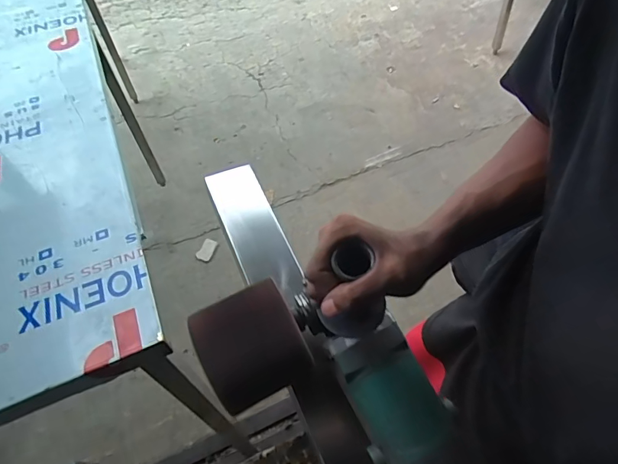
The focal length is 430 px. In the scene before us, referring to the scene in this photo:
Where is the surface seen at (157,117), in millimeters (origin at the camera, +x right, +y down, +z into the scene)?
(-751, -573, 2168)

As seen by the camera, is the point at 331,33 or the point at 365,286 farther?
the point at 331,33

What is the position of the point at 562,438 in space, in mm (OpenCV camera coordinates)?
(202, 165, 330)

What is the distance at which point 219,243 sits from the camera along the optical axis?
5.722 feet

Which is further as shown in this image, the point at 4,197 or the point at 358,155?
the point at 358,155

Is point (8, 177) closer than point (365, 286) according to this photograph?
No

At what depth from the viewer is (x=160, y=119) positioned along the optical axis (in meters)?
2.16

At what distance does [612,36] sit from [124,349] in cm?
57.6

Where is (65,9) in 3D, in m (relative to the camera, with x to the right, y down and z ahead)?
(-0.624, -0.574, 1.133)

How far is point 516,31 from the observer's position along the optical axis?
2445 mm

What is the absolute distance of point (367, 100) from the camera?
221.0 centimetres

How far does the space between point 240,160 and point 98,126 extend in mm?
1245

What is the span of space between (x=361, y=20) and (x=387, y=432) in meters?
2.65

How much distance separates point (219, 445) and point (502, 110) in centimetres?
191.9

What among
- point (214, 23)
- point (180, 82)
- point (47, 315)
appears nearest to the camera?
point (47, 315)

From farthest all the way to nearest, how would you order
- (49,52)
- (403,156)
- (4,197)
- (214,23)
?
(214,23) > (403,156) > (49,52) > (4,197)

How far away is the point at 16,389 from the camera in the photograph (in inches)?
20.96

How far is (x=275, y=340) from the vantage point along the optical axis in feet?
1.46

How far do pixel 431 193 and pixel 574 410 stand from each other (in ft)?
5.17

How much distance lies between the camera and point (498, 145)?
6.416 feet

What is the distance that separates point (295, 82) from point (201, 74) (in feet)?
1.75

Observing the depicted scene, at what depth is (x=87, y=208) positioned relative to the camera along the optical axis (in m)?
0.71

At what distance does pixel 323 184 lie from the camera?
1.91 meters
